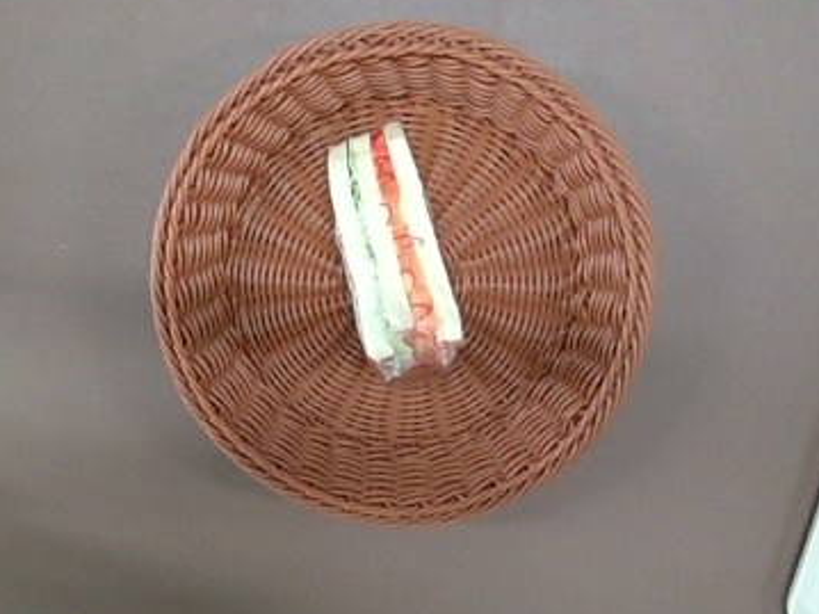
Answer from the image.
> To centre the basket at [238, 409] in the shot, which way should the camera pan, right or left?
left
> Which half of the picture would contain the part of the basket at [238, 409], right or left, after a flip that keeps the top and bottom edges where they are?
right
